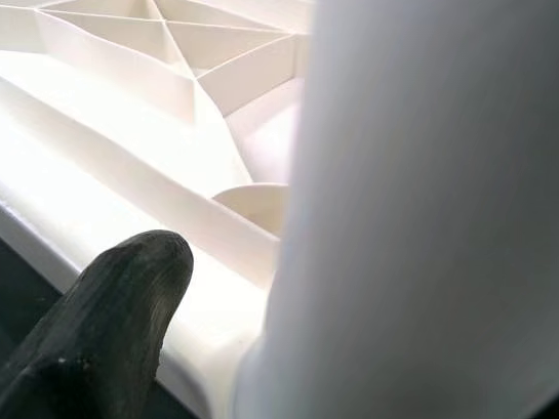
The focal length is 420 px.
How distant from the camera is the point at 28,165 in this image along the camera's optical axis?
149 millimetres

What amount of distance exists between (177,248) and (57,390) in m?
0.04

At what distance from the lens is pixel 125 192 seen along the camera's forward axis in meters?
0.14

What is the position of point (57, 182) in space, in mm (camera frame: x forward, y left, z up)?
(143, 77, 9)

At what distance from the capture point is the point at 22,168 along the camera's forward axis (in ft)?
0.48

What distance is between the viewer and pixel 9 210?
150mm

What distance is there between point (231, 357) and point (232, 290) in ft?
0.07

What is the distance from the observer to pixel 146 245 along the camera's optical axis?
0.261ft

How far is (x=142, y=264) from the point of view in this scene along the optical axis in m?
0.07

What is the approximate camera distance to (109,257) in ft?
0.24

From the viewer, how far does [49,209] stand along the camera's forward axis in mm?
142

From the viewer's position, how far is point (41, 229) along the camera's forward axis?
144 mm

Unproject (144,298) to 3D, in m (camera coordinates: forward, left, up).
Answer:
(0.070, 0.023, -0.015)

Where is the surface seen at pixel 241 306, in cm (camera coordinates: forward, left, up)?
(12.1, 1.1, -2.8)
